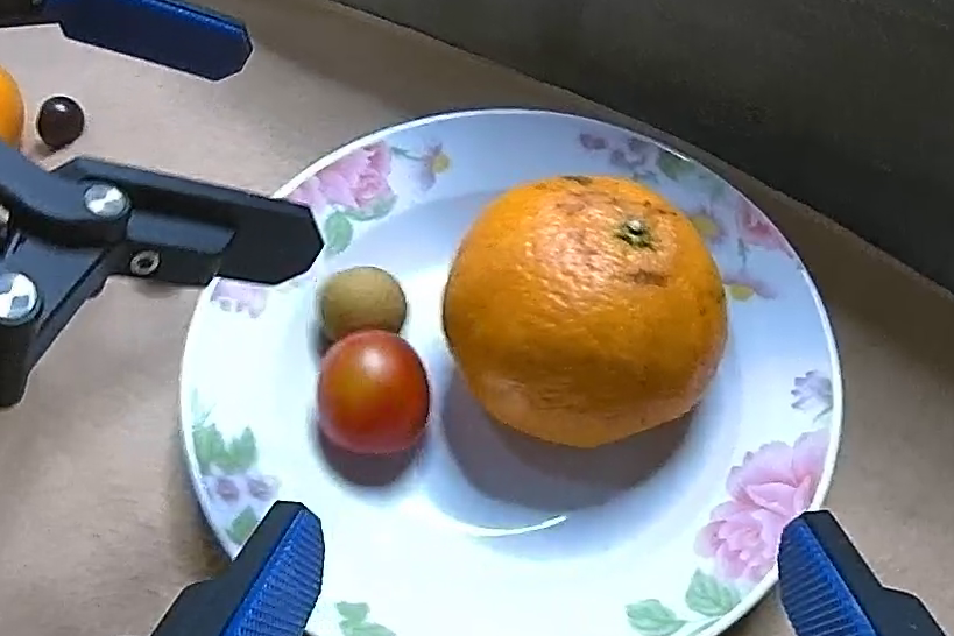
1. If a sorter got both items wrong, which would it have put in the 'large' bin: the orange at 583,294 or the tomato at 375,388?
the tomato
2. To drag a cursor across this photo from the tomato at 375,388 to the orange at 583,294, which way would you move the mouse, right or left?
right
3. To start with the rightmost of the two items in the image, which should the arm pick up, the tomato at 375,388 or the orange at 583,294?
the orange
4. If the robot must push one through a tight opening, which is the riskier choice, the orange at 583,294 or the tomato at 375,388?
the orange
